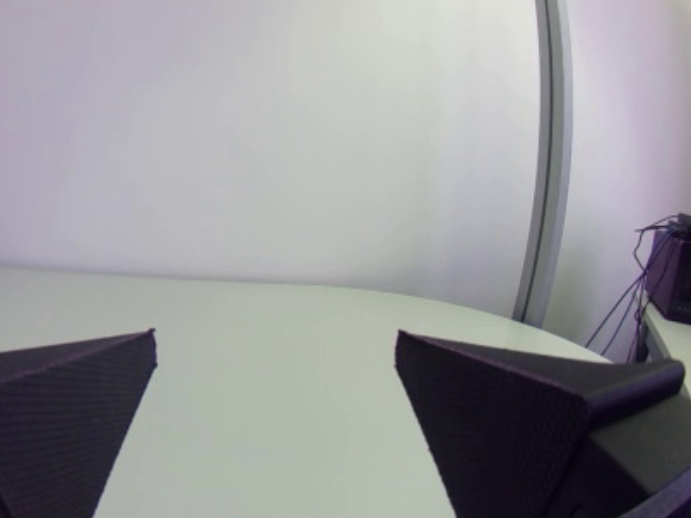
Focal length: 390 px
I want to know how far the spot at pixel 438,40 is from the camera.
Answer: 29.6 in.
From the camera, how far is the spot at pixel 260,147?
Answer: 28.7 in.
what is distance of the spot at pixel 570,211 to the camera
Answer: 38.6 in.
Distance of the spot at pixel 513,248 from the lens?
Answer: 36.7 in.
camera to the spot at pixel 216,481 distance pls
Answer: 10.4 in.
